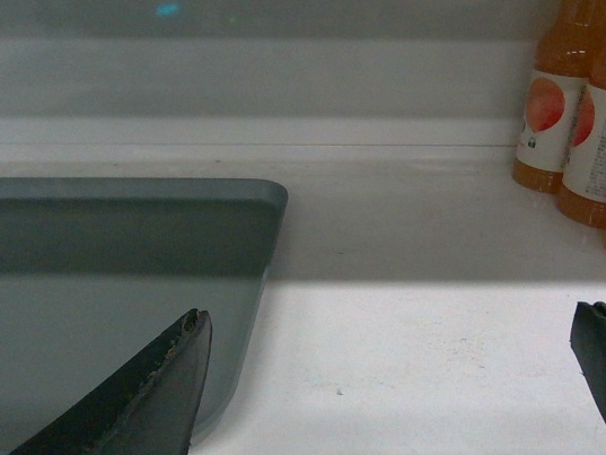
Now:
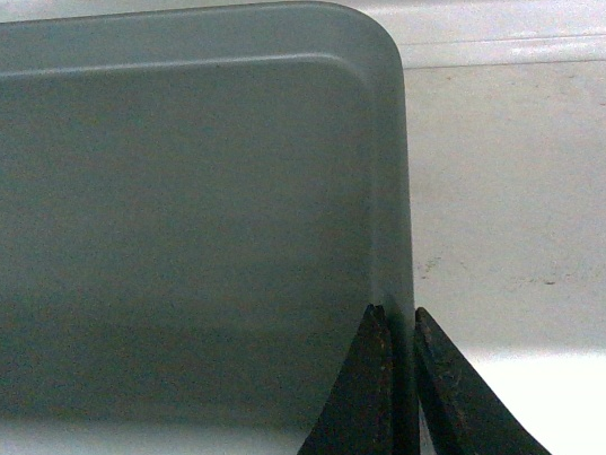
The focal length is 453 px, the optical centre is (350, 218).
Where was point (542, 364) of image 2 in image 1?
[333, 287]
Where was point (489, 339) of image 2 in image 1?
[301, 276]
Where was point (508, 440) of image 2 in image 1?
on the gripper
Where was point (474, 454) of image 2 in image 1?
on the gripper
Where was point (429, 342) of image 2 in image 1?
on the gripper
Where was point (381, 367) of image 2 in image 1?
on the gripper
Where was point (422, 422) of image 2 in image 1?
on the gripper
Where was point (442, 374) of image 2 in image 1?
on the gripper
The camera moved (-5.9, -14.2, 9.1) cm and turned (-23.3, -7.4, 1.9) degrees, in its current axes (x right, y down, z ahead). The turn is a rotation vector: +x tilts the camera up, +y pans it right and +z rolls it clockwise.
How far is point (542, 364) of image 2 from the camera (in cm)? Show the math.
Same point in image 1: (333, 287)
Lens distortion: small
With the camera's turn undone = (333, 287) rotated by (23.3, 7.4, -1.9) degrees = (392, 99)
Shift in y = 99 − 364 = -265 px
Pixels from centre = 99 − 218 = -119 px
Depth = (focal length × move down − pixels from centre × move ahead) ÷ shift = (453 × (-14.2) − (-119) × 9.1) ÷ (-265) = (-6432.6 − (-1082.9)) ÷ (-265) = -5349.7 ÷ (-265) = 20.2 cm
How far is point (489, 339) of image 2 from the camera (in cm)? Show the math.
Same point in image 1: (301, 276)
Lens distortion: small
With the camera's turn undone = (301, 276) rotated by (23.3, 7.4, -1.9) degrees = (359, 89)
Shift in y = 89 − 339 = -250 px
Pixels from centre = 89 − 218 = -129 px
Depth = (focal length × move down − pixels from centre × move ahead) ÷ shift = (453 × (-14.2) − (-129) × 9.1) ÷ (-250) = (-6432.6 − (-1173.9)) ÷ (-250) = -5258.7 ÷ (-250) = 21.0 cm
